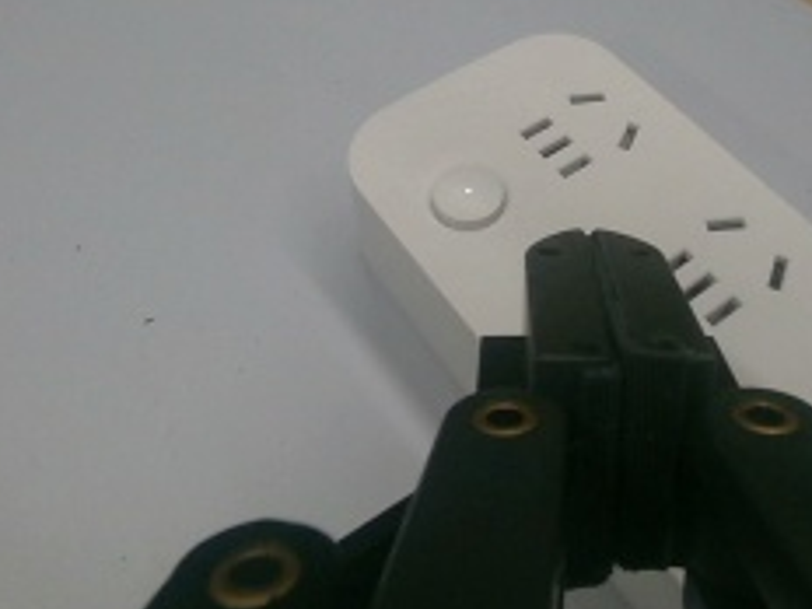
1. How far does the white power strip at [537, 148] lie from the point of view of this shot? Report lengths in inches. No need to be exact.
6 in.
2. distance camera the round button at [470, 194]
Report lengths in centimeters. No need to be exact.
15 cm.
